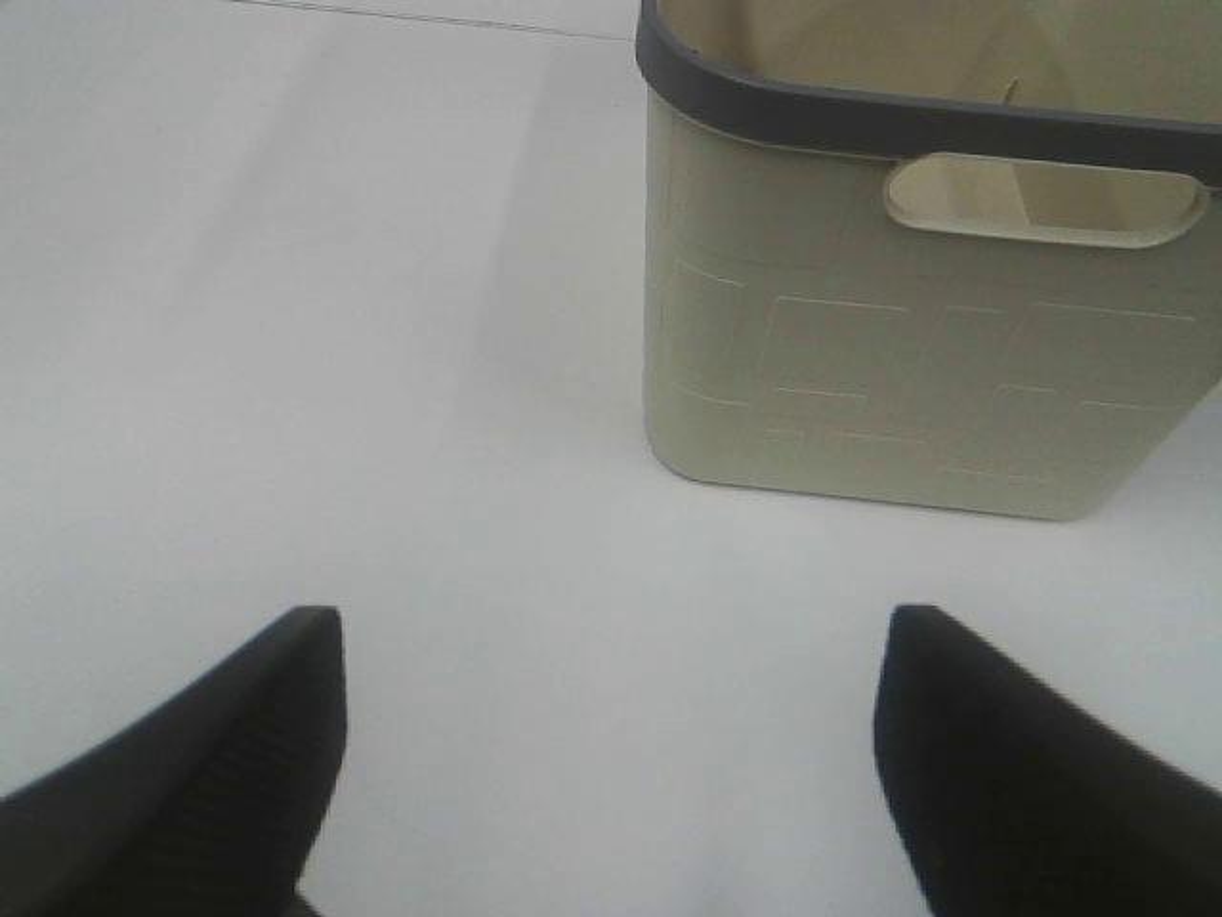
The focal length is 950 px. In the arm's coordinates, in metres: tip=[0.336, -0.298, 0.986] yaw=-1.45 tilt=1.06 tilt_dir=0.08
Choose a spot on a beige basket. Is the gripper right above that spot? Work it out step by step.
Beige basket: at (917, 383)
Where the gripper would land: below the image
Gap right in the image ≈ 0.129 m
Gap up in the image ≈ 0.182 m
Image right, in the arm's axes = (cos(yaw), sin(yaw)) = (cos(-1.45), sin(-1.45)) = (0.121, -0.993)
Image up, in the arm's axes = (-sin(yaw), cos(yaw)) = (0.993, 0.121)
Move = gap right * image right + gap up * image up = 0.129 * (0.121, -0.993) + 0.182 * (0.993, 0.121) = (0.196, -0.106) m
New position = tip + move = (0.336, -0.298) + (0.196, -0.106) = (0.532, -0.404) m
Distance to move = sqrt(0.196^2 + (-0.106)^2) = 0.223 m
Lined up (within 0.02 m)? 0.223 >= 0.02, so no
